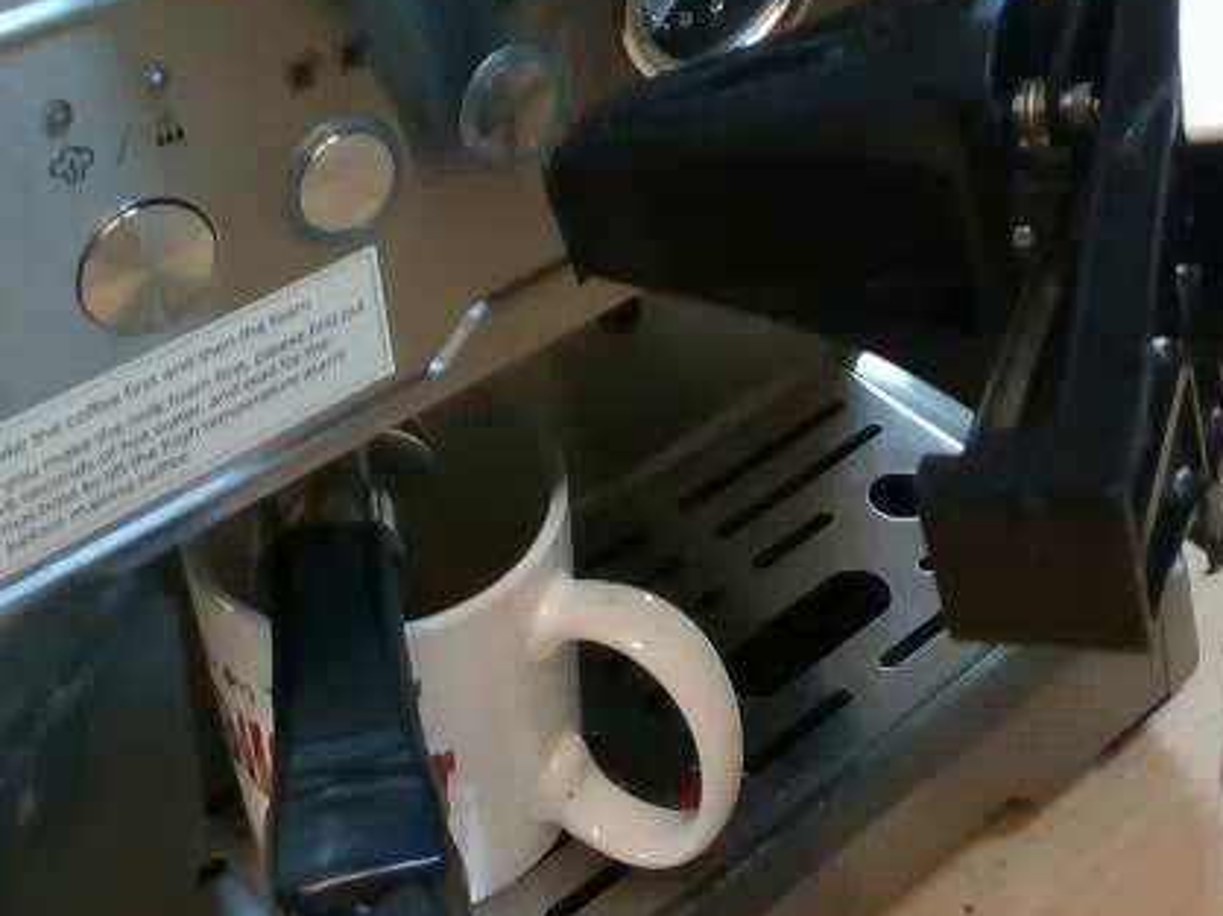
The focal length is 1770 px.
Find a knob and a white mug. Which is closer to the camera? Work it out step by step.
Knob: pixel (147, 267), depth ~ 23.2 cm
White mug: pixel (493, 657), depth ~ 35.9 cm
Depths: 23.2 < 35.9
Answer: knob
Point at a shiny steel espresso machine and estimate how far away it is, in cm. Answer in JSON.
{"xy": [127, 139], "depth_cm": 22.1}
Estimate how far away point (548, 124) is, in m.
0.270
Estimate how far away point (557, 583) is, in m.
0.367
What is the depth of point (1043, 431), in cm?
16.6
